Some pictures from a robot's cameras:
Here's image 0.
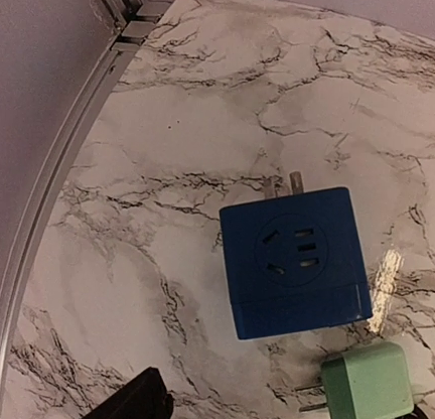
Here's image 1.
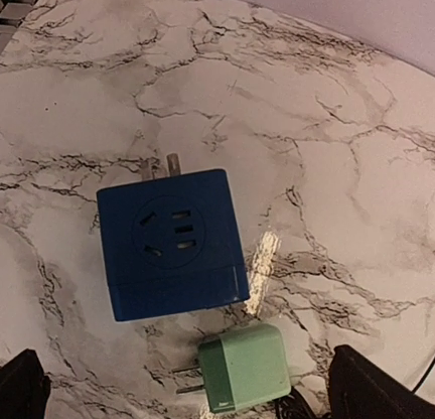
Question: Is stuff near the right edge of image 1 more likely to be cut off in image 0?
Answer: yes

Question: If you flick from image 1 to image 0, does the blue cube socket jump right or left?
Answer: right

